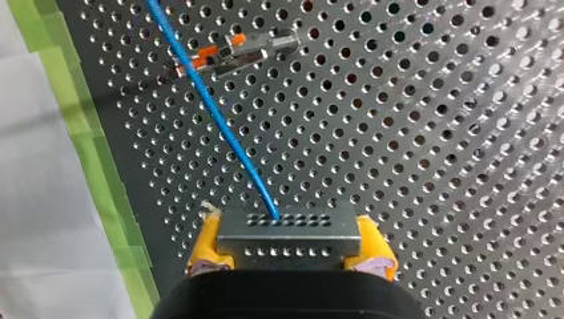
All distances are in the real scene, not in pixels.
Point column 63, row 33 and point column 307, row 201 sit about 0.266 metres from each other.
Comparing point column 132, row 174 and point column 8, row 271, the smaller distance from the camera belongs to point column 132, row 174.
Point column 339, row 266 is at a depth of 0.115 metres.
